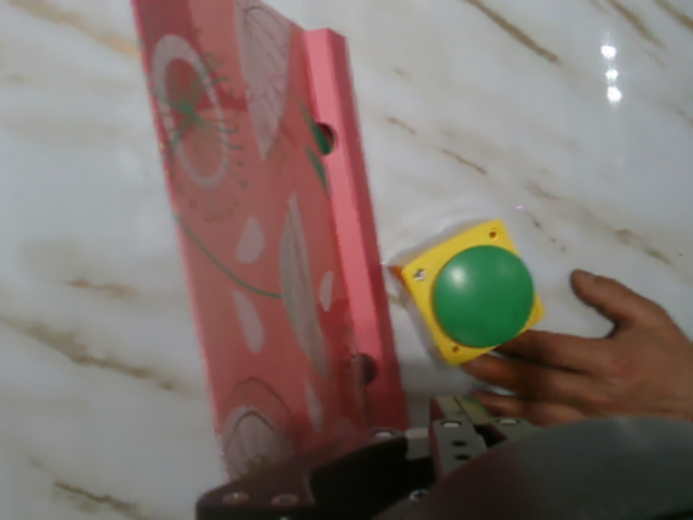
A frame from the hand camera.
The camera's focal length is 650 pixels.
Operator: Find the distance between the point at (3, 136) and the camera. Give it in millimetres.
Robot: 423
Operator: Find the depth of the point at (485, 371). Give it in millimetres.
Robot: 453
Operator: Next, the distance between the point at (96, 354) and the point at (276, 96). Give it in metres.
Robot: 0.213
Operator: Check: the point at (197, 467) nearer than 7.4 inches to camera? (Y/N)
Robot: N.
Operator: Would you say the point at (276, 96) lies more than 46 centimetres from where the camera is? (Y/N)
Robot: N.
